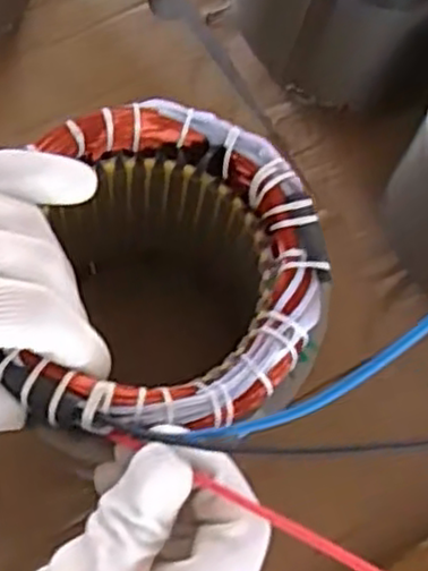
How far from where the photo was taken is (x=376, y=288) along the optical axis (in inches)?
18.80

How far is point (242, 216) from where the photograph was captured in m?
0.346

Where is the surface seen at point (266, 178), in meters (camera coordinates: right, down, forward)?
(0.022, -0.045, 0.318)

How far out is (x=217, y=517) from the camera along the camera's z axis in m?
0.267

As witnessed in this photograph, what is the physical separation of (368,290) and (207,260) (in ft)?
0.334

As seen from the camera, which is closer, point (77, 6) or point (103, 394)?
point (103, 394)

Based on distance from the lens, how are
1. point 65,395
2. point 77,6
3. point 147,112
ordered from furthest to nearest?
point 77,6 → point 147,112 → point 65,395

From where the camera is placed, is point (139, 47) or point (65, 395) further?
point (139, 47)

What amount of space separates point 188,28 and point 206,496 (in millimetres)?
356

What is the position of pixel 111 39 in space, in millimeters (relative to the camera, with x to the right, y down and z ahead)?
(-71, -171, 516)

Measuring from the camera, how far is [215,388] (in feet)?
0.947

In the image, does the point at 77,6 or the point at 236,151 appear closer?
the point at 236,151

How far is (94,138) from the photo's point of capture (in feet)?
1.056

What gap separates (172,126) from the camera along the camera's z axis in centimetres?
32.7

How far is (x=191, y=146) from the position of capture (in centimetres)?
33.9

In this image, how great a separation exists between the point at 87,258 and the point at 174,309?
2.52 inches

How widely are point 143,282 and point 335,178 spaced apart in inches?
5.67

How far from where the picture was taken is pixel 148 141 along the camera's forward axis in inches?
13.01

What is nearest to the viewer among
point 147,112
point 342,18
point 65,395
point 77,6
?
point 65,395

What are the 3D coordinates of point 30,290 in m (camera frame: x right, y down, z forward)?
(-0.065, 0.001, 0.270)

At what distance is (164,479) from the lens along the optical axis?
0.863ft

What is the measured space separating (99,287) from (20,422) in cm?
17.8

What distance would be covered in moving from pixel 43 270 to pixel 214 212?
0.358ft
